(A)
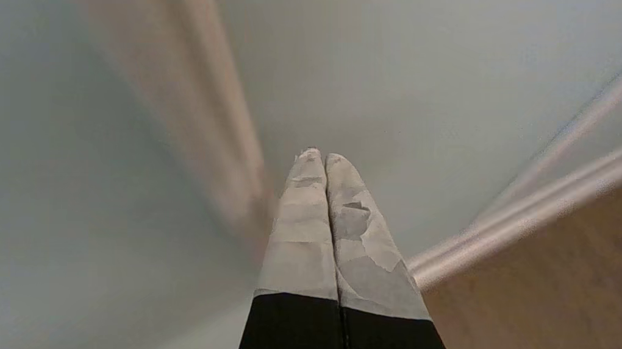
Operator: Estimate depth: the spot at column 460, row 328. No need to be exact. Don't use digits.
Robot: eight hundred forty-three millimetres
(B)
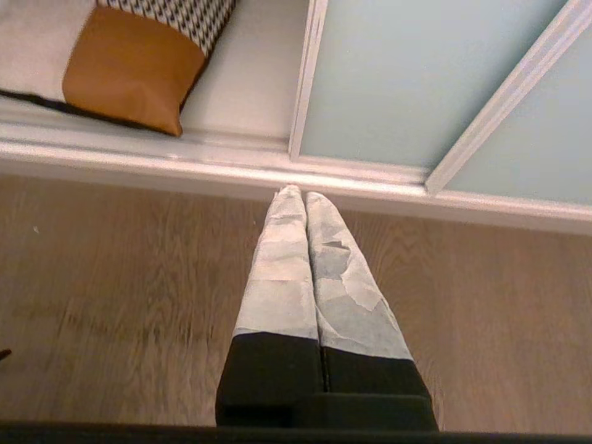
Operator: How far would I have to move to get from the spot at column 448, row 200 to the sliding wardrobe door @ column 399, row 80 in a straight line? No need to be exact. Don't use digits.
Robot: two hundred seventy-seven millimetres
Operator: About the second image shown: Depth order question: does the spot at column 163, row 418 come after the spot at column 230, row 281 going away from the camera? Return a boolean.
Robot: false
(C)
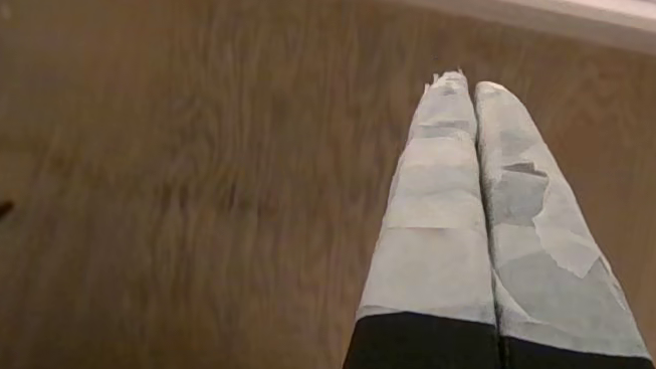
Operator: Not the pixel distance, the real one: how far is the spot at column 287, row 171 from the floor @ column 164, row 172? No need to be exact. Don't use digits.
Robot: one hundred thirty-five millimetres
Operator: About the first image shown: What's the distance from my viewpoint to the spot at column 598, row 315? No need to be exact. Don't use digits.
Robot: eight hundred forty-four millimetres
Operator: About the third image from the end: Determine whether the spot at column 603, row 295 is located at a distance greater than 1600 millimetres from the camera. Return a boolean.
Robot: false
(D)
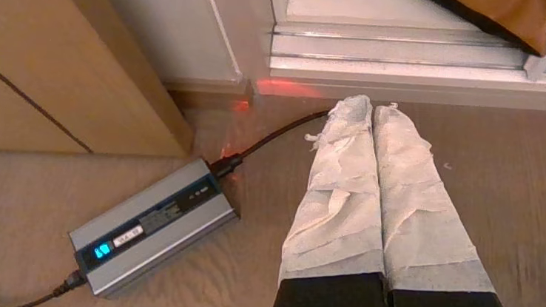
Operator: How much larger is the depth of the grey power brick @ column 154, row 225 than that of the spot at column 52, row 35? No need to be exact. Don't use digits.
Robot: two hundred four millimetres
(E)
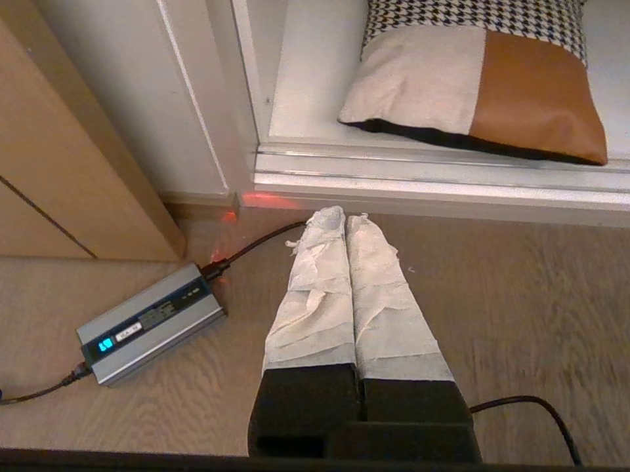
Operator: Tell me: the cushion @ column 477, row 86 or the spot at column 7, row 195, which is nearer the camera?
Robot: the spot at column 7, row 195
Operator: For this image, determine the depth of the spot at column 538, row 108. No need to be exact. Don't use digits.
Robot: six hundred sixty-three millimetres
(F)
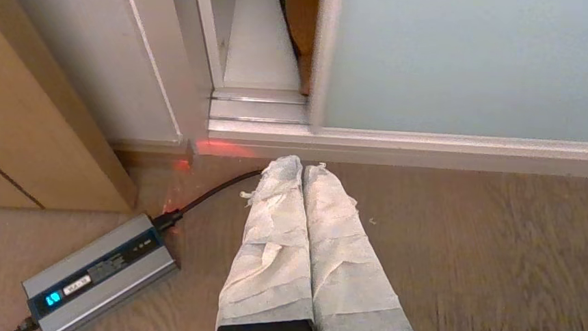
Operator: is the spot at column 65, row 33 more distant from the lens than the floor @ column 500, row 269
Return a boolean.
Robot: false
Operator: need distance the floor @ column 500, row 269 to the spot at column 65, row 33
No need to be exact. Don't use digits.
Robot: seven hundred sixteen millimetres
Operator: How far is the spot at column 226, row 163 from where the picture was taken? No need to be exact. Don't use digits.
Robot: seven hundred ninety-one millimetres
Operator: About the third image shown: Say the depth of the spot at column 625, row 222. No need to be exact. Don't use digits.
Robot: six hundred eighty-eight millimetres
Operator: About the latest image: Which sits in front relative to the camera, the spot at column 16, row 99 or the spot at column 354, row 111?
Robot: the spot at column 16, row 99
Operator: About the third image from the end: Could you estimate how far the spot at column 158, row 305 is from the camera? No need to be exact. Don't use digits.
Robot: six hundred ninety-six millimetres
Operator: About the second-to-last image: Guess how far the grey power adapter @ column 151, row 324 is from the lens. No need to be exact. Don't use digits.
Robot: six hundred fifty-one millimetres
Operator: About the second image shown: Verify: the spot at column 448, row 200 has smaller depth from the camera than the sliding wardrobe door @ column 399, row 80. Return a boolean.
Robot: false
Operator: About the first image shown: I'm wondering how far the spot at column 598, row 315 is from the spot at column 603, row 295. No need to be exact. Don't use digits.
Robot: forty-nine millimetres
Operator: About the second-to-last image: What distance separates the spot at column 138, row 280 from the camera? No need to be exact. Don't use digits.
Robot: seven hundred thirty-six millimetres
